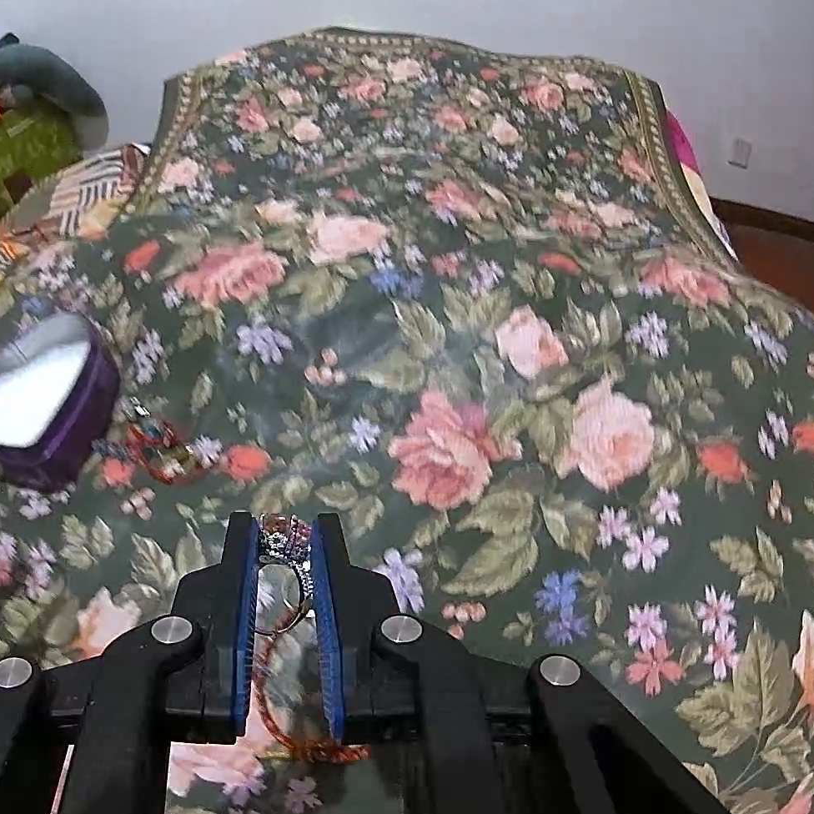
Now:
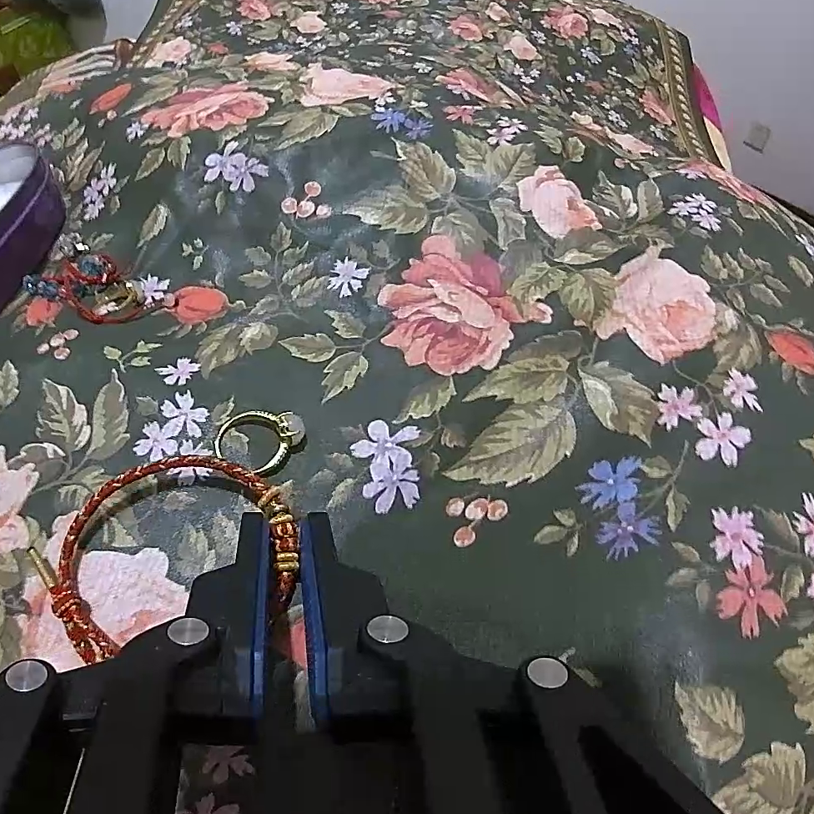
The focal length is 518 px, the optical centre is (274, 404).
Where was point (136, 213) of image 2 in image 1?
[184, 380]
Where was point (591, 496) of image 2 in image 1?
[543, 601]
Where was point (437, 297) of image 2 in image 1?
[434, 444]
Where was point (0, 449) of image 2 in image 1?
[104, 590]
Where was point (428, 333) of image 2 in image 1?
[428, 475]
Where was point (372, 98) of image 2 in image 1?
[371, 251]
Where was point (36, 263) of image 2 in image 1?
[103, 425]
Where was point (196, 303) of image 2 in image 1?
[245, 462]
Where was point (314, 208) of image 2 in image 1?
[333, 375]
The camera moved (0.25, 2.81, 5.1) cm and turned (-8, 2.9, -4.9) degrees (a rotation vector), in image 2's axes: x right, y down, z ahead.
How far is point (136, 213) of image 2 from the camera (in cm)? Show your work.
Match in image 1: (184, 380)
Lens distortion: too large to triangulate
Estimated depth ≈ 20.3 cm
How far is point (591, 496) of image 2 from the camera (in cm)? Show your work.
Match in image 1: (543, 601)
Lens distortion: too large to triangulate
Estimated depth ≈ 9.2 cm
